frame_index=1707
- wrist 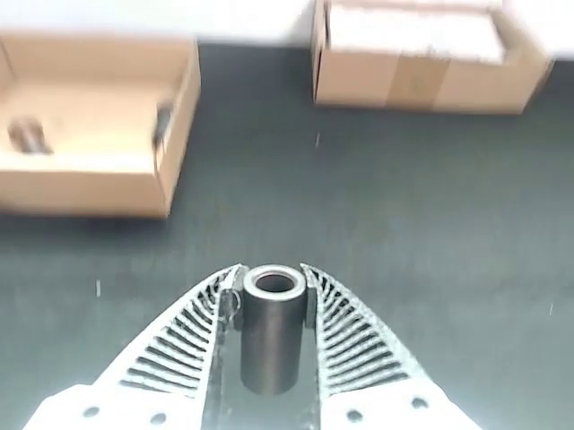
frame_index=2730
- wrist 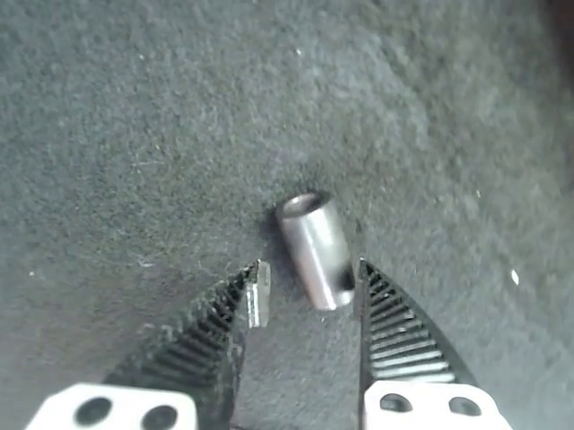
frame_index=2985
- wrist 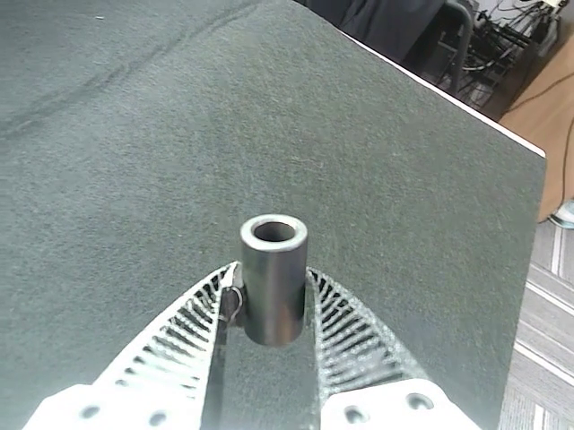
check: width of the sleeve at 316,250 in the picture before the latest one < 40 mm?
yep
